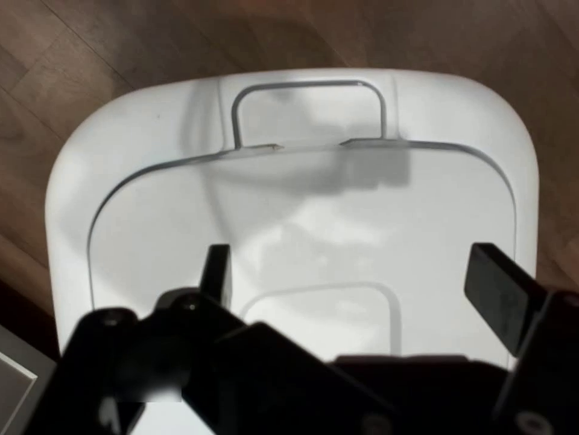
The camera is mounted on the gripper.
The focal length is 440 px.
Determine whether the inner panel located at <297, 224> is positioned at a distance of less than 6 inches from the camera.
No
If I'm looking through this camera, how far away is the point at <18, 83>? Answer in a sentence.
The point at <18, 83> sits 29.0 inches from the camera.
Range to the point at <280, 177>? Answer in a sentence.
The point at <280, 177> is at a depth of 10.0 inches.
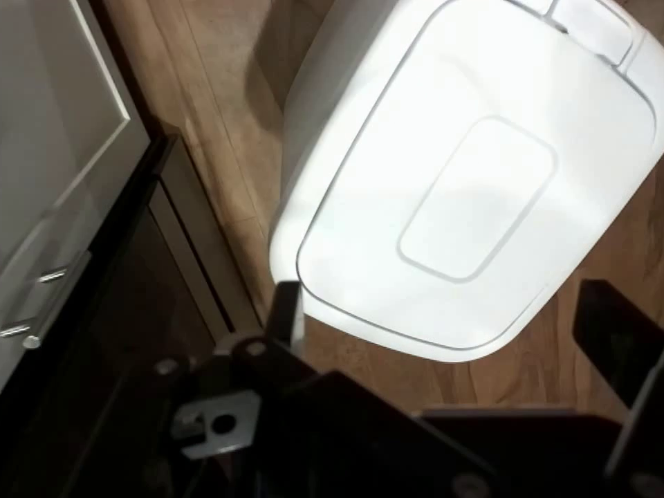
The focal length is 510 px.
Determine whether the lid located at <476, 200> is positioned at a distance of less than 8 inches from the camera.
No
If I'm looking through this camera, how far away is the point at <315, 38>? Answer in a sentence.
The point at <315, 38> sits 37.0 inches from the camera.
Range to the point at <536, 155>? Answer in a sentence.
The point at <536, 155> is at a depth of 18.1 inches.
